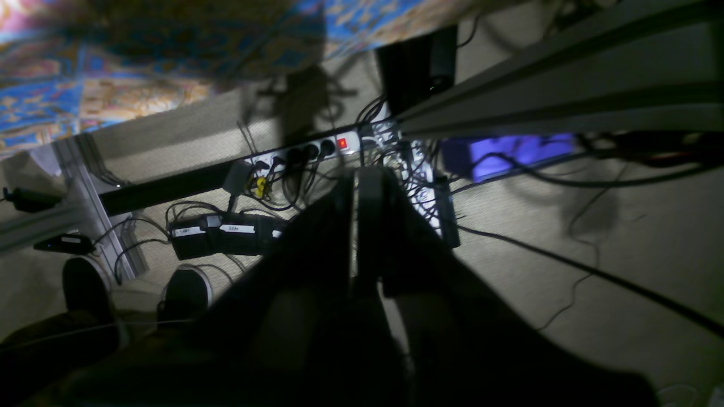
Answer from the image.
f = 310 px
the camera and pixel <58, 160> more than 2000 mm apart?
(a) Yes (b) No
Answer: b
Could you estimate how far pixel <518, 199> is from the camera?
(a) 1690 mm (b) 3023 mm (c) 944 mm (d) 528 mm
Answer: c
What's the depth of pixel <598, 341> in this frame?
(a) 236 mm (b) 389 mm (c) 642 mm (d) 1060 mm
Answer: d
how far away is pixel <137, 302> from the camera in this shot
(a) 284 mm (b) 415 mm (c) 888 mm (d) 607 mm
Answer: c
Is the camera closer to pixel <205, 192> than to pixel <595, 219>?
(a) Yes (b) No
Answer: a
